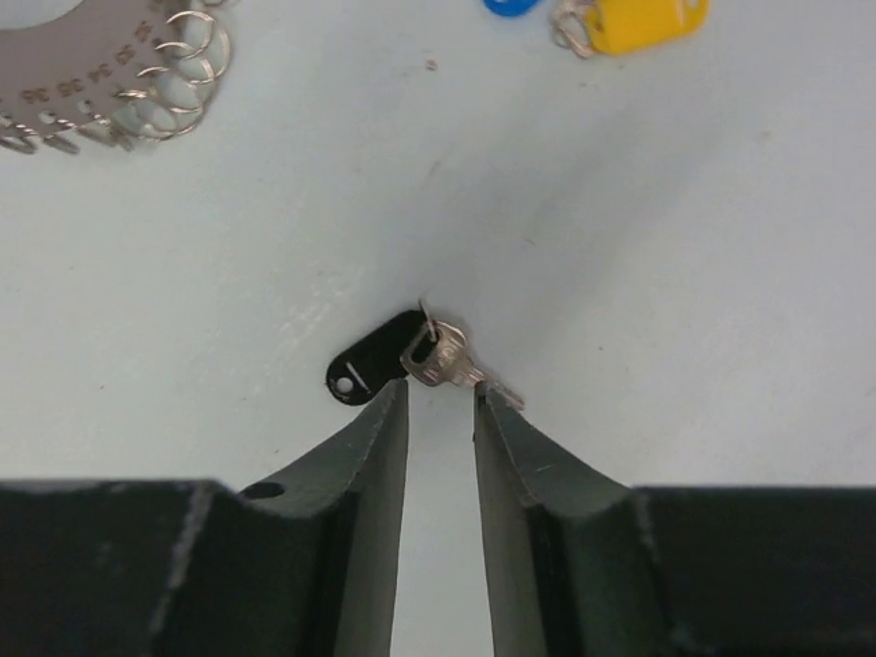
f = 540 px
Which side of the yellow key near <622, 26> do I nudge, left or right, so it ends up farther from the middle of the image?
left
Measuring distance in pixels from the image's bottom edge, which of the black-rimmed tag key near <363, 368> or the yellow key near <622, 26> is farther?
the yellow key
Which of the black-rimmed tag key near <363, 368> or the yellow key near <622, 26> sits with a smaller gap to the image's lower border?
the black-rimmed tag key
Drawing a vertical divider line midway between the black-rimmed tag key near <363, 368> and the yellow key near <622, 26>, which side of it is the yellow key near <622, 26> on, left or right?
right
